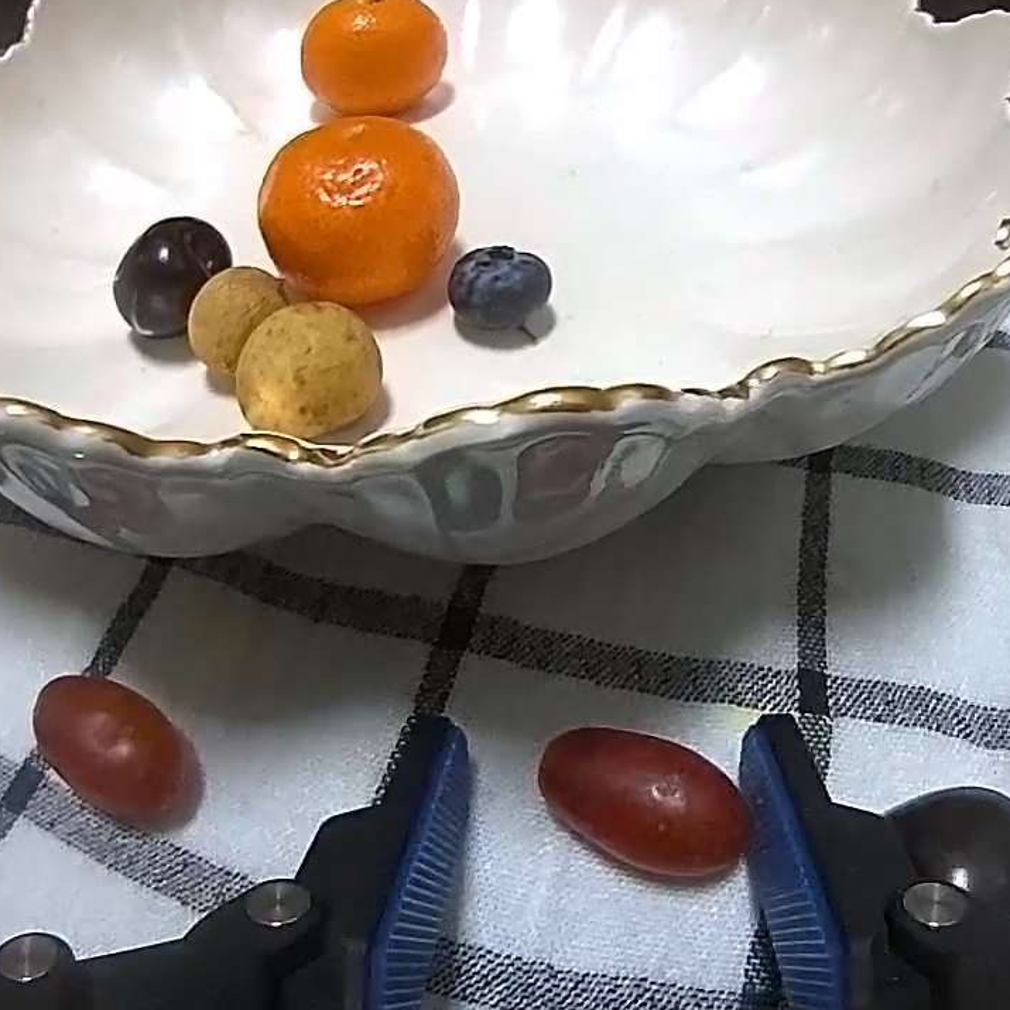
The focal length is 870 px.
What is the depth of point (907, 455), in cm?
16.9
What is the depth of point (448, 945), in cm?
10.8
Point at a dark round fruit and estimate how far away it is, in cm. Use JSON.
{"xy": [981, 839], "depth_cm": 10.0}
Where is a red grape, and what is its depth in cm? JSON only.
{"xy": [644, 804], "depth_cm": 11.2}
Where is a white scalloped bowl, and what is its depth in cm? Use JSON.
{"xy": [733, 211], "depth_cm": 21.3}
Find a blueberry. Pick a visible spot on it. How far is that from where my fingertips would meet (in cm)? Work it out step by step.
Where the fingertips would meet: pixel (609, 746), depth ≈ 12.9 cm
Blueberry: pixel (500, 288), depth ≈ 16.9 cm
Forward = object depth - fingertip depth = 16.9 - 12.9 = 4.0 cm
Right of the fingertips ≈ -2.1 cm
Down from the fingertips ≈ -8.0 cm
Total distance = √(forward² + right² + down²) = √(4.0² + (-2.1)² + (-8.0)²) = 9.2 cm
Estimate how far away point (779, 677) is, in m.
0.138
